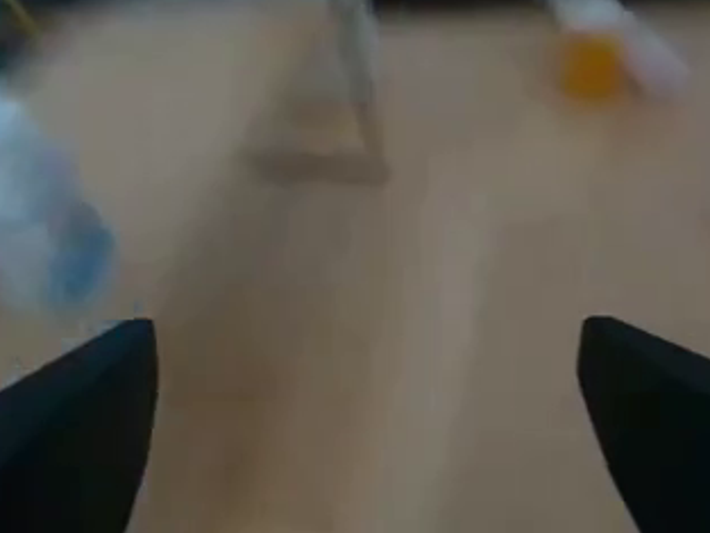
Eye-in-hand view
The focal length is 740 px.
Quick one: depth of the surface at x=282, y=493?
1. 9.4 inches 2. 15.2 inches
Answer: 2. 15.2 inches
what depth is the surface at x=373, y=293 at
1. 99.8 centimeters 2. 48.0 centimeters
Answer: 2. 48.0 centimeters
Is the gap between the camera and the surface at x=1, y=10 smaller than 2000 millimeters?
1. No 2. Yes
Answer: 1. No
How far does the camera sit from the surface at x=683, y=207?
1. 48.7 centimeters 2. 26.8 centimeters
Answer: 1. 48.7 centimeters
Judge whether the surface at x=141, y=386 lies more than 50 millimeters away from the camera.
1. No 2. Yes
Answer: 2. Yes
